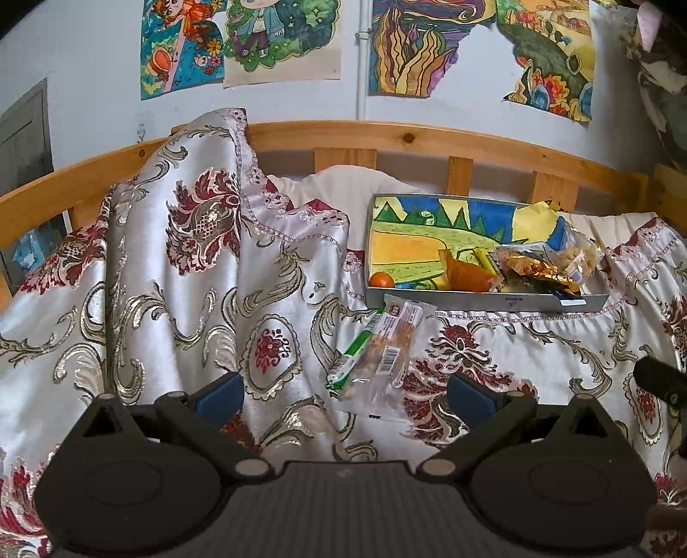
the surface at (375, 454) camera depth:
21 cm.
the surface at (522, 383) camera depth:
28 cm.
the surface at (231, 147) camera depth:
40 cm.
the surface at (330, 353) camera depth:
29 cm.
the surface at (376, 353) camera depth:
29 cm.
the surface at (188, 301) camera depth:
27 cm.
